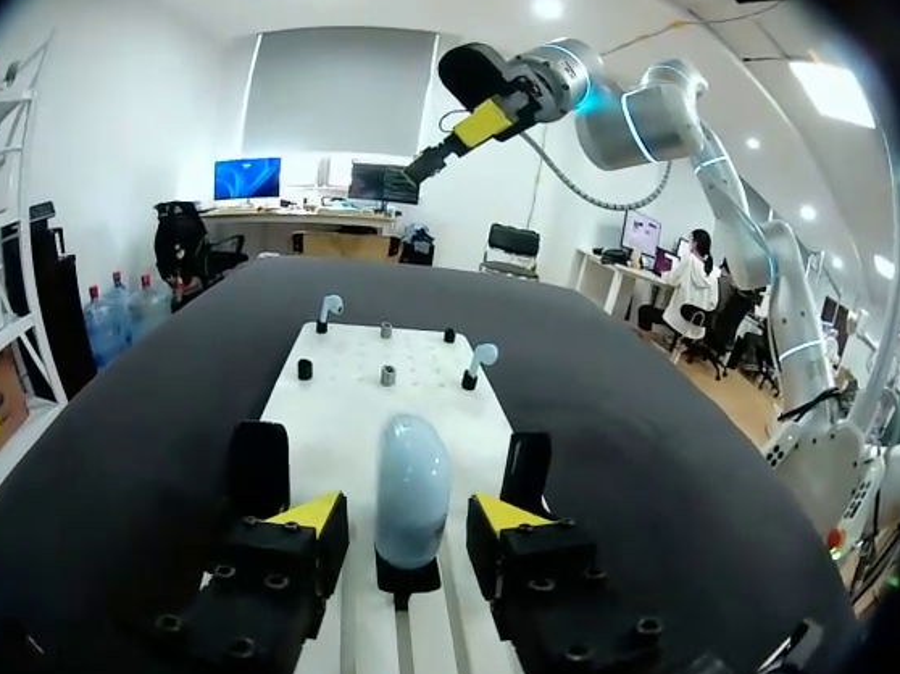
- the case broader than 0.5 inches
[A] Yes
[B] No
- A
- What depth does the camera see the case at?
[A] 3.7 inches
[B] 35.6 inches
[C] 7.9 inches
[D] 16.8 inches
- A
